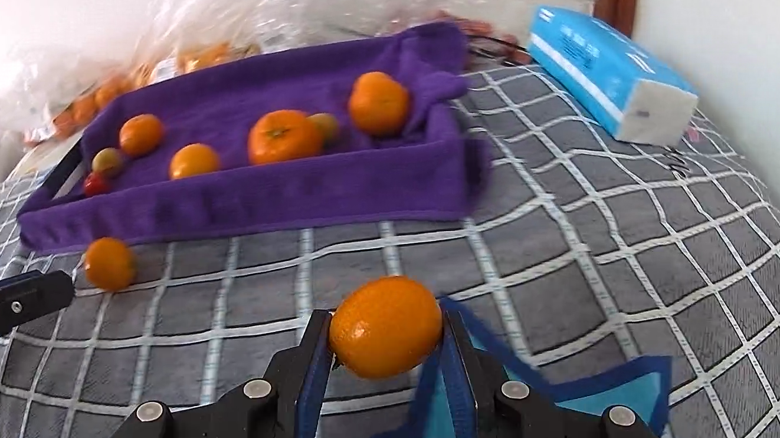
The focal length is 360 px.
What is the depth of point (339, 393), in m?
0.125
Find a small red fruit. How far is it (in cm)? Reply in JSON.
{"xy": [95, 185], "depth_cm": 21.6}
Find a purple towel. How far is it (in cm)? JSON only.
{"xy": [430, 171], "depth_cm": 17.2}
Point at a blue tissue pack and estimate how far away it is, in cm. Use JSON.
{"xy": [633, 94], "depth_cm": 19.0}
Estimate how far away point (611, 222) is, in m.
0.164
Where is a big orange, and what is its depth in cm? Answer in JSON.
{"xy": [387, 326], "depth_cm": 9.7}
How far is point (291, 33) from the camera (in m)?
0.338
